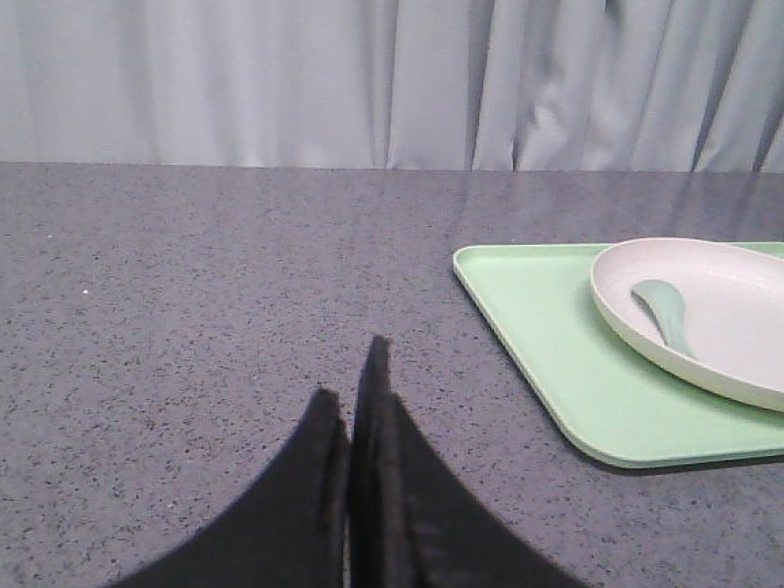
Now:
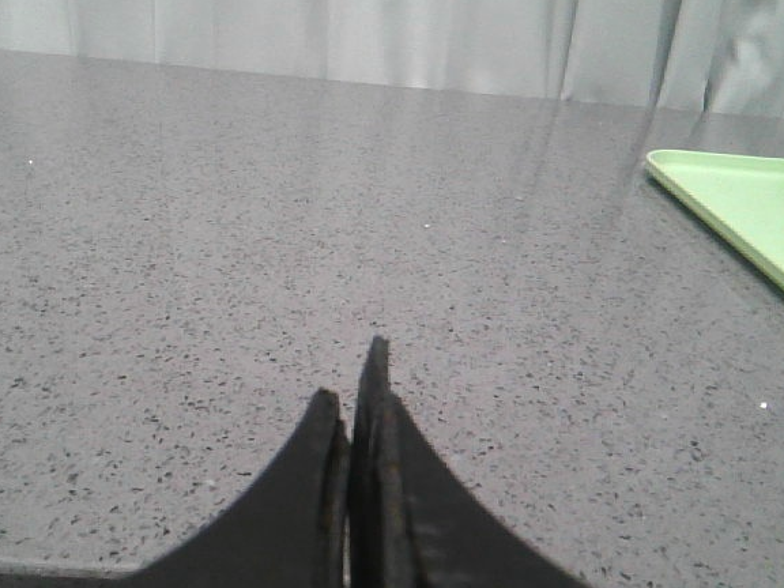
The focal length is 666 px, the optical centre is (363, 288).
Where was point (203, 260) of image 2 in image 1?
[28, 468]
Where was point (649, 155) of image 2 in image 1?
[456, 254]
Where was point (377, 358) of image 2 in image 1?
on the gripper
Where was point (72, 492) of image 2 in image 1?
out of view
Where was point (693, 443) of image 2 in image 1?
out of view
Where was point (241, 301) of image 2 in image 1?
[67, 520]
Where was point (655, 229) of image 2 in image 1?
[454, 348]
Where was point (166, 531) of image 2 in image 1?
out of view
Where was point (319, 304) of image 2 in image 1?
[144, 509]
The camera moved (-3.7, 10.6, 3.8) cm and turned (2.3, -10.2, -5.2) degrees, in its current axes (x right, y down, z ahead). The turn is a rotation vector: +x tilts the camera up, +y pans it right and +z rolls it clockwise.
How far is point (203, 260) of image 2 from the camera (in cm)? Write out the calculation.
Same point in image 1: (28, 468)
Lens distortion: small
With the camera's turn undone = (28, 468) rotated by (-2.3, 10.2, 5.2) degrees = (148, 459)
Parallax in y = 459 - 260 = 199 px
Pixels from centre = 459 - 288 = 171 px
Depth = (focal length * move down - pixels from centre * move ahead) / parallax = (666 * 10.6 - 171 * 3.8) / 199 = (7059.6 - 649.8) / 199 = 6409.8 / 199 = 32.2 cm
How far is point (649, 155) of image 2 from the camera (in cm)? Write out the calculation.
Same point in image 1: (456, 254)
Lens distortion: small
With the camera's turn undone = (456, 254) rotated by (-2.3, 10.2, 5.2) degrees = (583, 294)
Parallax in y = 294 - 155 = 139 px
Pixels from centre = 294 - 288 = 6 px
Depth = (focal length * move down - pixels from centre * move ahead) / parallax = (666 * 10.6 - 6 * 3.8) / 139 = (7059.6 - 22.8) / 139 = 7036.8 / 139 = 50.6 cm
